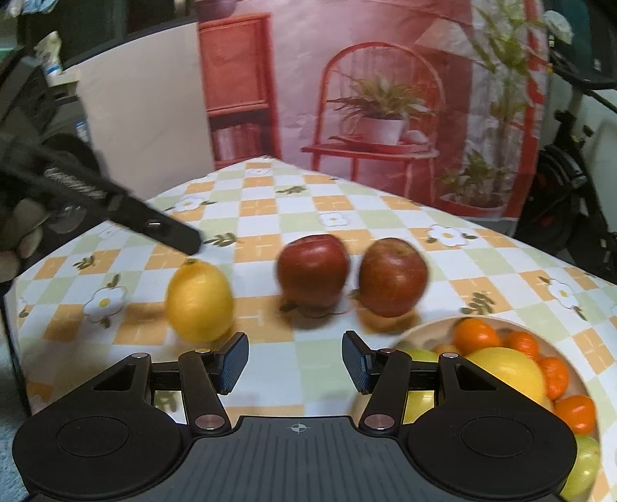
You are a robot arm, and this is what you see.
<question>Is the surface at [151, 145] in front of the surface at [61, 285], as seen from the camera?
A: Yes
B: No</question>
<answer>B: No</answer>
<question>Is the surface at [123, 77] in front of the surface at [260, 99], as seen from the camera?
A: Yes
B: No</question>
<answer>B: No</answer>
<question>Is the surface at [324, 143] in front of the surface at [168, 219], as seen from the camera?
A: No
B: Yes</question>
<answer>A: No</answer>
